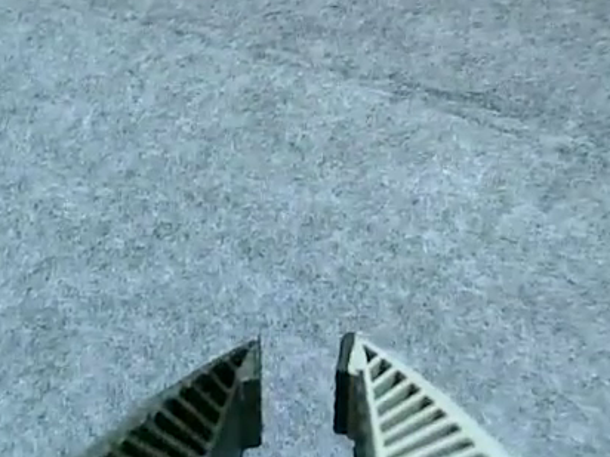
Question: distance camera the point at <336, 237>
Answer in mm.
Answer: 213 millimeters.

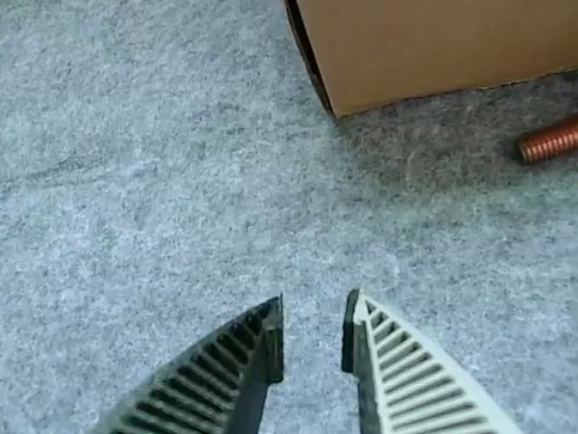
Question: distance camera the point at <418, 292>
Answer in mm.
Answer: 156 millimeters.

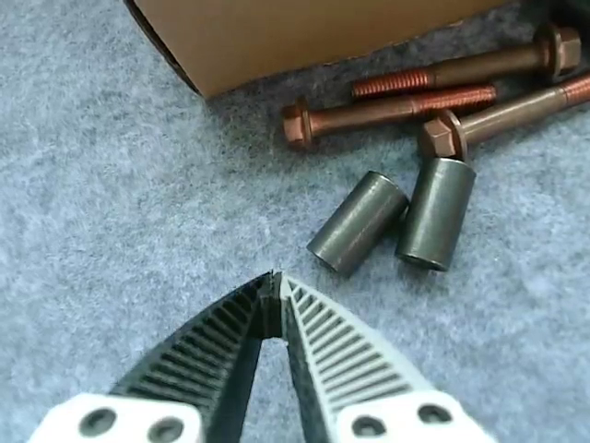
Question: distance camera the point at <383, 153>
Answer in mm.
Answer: 150 millimeters.

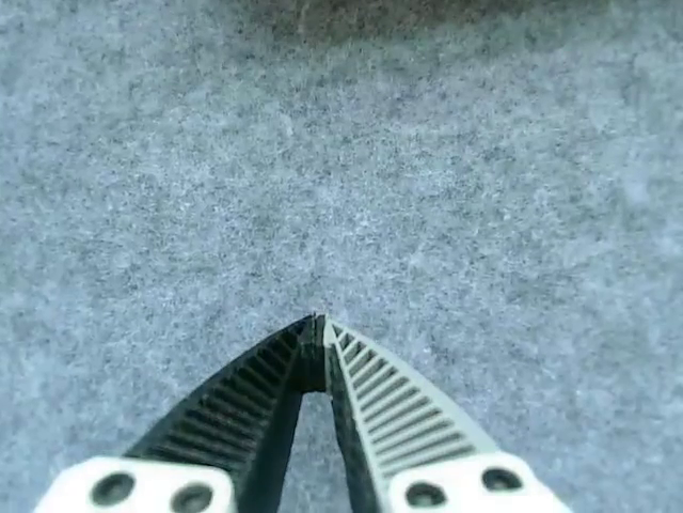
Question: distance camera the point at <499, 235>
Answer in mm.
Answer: 133 millimeters.

